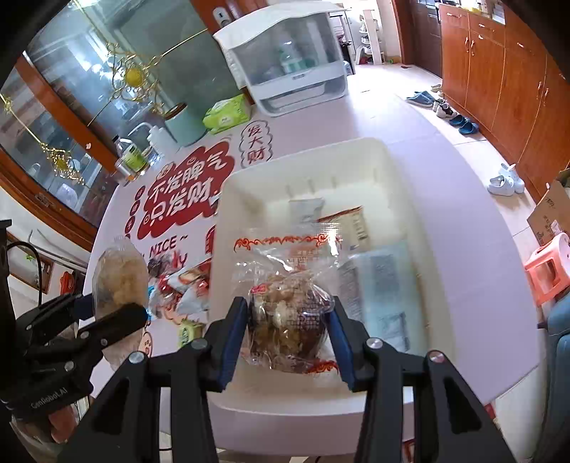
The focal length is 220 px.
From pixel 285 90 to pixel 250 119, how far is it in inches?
6.28

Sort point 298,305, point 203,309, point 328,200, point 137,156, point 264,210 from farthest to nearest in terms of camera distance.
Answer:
point 137,156 > point 264,210 > point 328,200 > point 203,309 > point 298,305

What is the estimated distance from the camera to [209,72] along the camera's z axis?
1.643 feet

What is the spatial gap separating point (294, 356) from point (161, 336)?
340mm

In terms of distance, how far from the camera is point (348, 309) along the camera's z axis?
0.666 feet

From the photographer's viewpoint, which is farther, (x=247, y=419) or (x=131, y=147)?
(x=131, y=147)

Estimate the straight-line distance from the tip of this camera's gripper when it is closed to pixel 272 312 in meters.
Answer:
0.03

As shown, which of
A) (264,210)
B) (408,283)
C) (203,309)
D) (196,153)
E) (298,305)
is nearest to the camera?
(298,305)

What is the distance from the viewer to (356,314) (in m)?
0.20

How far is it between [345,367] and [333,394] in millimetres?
183

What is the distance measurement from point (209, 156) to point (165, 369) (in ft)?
1.85

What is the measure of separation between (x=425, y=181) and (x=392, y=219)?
0.350 feet

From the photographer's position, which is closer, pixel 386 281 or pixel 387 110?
pixel 386 281

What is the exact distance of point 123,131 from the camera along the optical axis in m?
0.57

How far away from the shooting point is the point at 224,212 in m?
0.29

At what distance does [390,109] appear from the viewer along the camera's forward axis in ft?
1.29

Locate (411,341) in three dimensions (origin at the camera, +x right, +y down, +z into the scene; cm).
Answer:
(12.6, 9.6, 17.6)

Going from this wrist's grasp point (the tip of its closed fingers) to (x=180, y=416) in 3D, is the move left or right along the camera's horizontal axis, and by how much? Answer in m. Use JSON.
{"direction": "left", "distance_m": 0.030}

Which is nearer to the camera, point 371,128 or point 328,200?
point 328,200

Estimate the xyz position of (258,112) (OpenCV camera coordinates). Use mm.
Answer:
(-81, -390, 552)

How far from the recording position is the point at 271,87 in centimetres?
41.2

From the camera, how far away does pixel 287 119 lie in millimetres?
484

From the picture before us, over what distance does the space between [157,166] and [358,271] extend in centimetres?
73.8

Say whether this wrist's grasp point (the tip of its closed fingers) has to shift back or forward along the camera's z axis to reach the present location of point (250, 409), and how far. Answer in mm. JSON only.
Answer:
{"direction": "forward", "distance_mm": 32}

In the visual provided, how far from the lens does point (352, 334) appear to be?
0.265 feet

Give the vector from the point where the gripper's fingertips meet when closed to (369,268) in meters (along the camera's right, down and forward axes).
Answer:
(0.087, -0.012, 0.086)

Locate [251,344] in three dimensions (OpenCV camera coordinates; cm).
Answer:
(-1.8, 5.2, 10.4)
